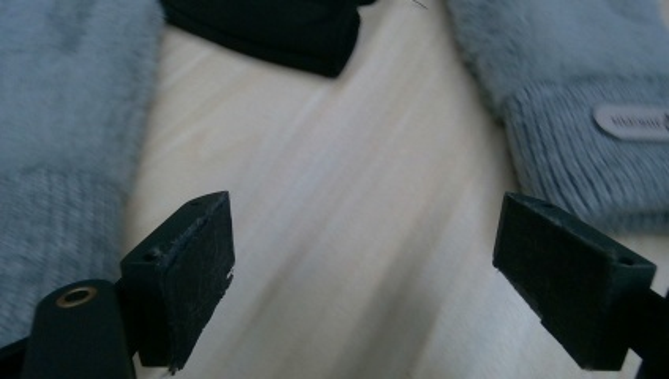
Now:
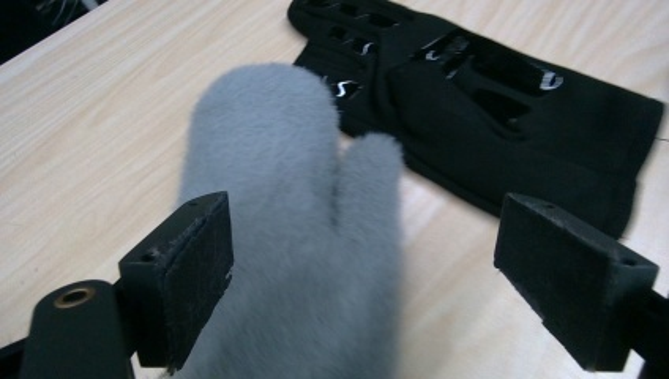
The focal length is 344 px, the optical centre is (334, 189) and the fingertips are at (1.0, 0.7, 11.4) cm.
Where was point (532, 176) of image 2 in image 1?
[277, 11]
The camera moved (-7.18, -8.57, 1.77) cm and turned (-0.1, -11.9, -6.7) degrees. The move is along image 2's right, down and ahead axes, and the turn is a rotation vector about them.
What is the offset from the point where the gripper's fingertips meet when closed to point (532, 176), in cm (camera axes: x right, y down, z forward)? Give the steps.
Same point in image 1: (277, 11)
Lens distortion: small
Without the rotation = (277, 11) rotated by (0.1, 11.9, 6.7) degrees = (370, 10)
Shift in y = 10 − 176 = -166 px
Pixels from centre = 10 − 189 = -179 px
Depth = (focal length × move down − pixels from centre × move ahead) ÷ shift = (344 × (-8.57) − (-179) × 1.77) ÷ (-166) = (-2948.08 − (-316.83)) ÷ (-166) = -2631.25 ÷ (-166) = 15.9 cm
Right of the camera = (x − centre x) × depth ÷ focal length = (532 − 334) × 15.9 ÷ 344 = 9.2 cm
Down from the camera = (y − centre y) × depth ÷ focal length = (176 − 189) × 15.9 ÷ 344 = -0.6 cm
Offset = (right, down, depth) − fingertips = (9.2, -0.6, 15.9) − (1.0, 0.7, 11.4) = (8.2, -1.3, 4.5) cm
Would the fingertips close on that exact spot? no
